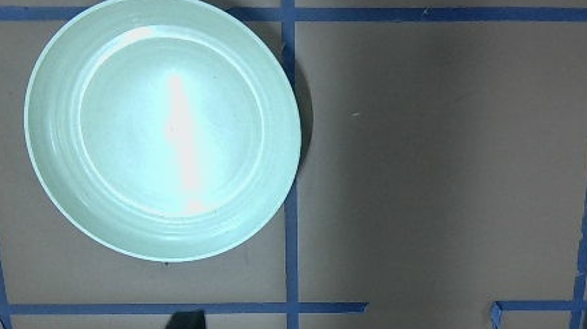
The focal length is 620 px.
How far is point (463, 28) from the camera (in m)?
0.46
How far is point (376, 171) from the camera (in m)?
0.49
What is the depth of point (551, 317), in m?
0.53
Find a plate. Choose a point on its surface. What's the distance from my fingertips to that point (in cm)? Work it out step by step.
Where the fingertips would meet: pixel (393, 323), depth ≈ 15.9 cm
Plate: pixel (164, 137), depth ≈ 47.0 cm
Ahead = object depth - fingertip depth = 47.0 - 15.9 = 31.1 cm
Right of the fingertips ≈ -15.0 cm
Down from the fingertips ≈ -6.5 cm
Distance = √(ahead² + right² + down²) = √(31.1² + (-15.0)² + (-6.5)²) = 35.1 cm
